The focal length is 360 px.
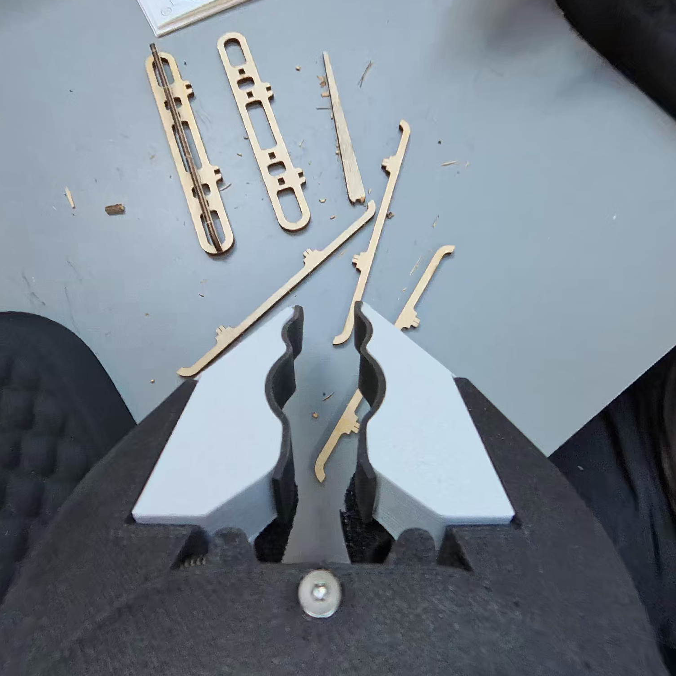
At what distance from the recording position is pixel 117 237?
185 millimetres

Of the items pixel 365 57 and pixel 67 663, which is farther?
pixel 365 57

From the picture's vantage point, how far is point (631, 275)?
184 mm

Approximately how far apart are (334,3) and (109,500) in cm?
27.9

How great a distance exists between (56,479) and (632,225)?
11.46 inches

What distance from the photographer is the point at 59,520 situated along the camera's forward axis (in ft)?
0.20

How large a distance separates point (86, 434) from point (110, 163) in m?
0.14

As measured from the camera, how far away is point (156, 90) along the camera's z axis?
0.20 m

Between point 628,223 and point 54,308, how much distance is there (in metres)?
0.29

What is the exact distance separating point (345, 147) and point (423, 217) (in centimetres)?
5.7

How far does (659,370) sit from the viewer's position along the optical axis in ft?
0.96

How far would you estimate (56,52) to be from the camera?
8.17 inches

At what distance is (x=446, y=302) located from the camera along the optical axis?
180 millimetres

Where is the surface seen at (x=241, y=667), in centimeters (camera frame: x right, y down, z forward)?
(-1.2, 3.9, 4.3)

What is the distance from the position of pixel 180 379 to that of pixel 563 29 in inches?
11.44

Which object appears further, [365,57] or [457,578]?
[365,57]

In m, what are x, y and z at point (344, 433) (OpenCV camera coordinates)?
(0.003, 0.043, 0.167)

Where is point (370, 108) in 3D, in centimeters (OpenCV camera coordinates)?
(1.8, -12.8, 20.3)

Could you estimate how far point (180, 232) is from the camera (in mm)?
186

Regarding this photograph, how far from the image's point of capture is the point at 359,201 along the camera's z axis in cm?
19.1
